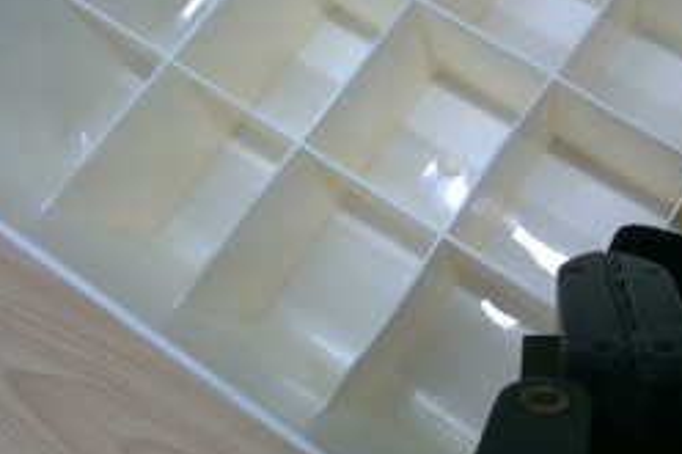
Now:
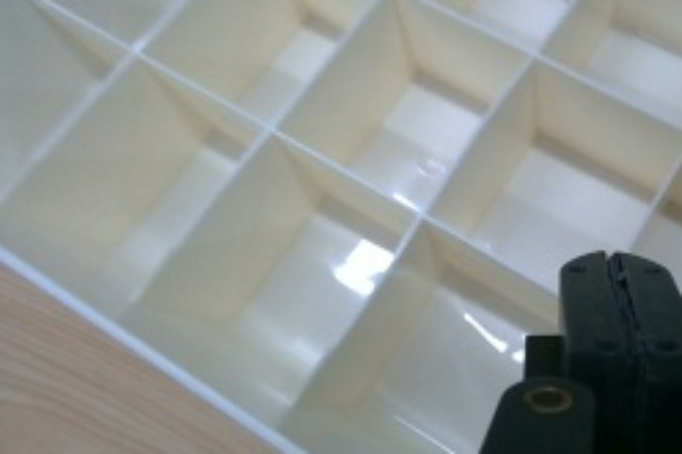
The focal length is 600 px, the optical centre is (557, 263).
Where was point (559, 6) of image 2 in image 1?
[581, 12]
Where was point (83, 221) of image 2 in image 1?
[123, 216]
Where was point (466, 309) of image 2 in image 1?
[481, 310]
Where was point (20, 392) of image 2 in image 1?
[71, 369]
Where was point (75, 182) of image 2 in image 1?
[115, 182]
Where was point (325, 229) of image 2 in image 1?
[349, 226]
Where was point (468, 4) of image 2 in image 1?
[490, 1]
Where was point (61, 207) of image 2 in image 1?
[103, 205]
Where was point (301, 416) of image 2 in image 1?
[332, 419]
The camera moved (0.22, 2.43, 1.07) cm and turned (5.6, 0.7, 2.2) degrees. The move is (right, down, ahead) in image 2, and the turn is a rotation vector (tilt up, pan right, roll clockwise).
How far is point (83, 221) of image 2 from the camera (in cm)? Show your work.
Same point in image 1: (123, 216)
Lens distortion: small
Without the rotation = (123, 216) rotated by (-5.6, -0.7, -2.2) degrees = (112, 292)
Disparity in y = 292 - 221 = 71 px
Pixels from centre = 292 - 263 = 29 px
Depth = (focal length * move down - pixels from centre * move ahead) / disparity = (600 * 2.43 - 29 * 1.07) / 71 = (1458 - 31.03) / 71 = 1426.97 / 71 = 20.1 cm
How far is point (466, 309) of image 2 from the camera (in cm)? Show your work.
Same point in image 1: (481, 310)
Lens distortion: small
Without the rotation = (481, 310) rotated by (-5.6, -0.7, -2.2) degrees = (476, 373)
Disparity in y = 373 - 309 = 64 px
Pixels from centre = 373 - 263 = 110 px
Depth = (focal length * move down - pixels from centre * move ahead) / disparity = (600 * 2.43 - 110 * 1.07) / 64 = (1458 - 117.7) / 64 = 1340.3 / 64 = 20.9 cm
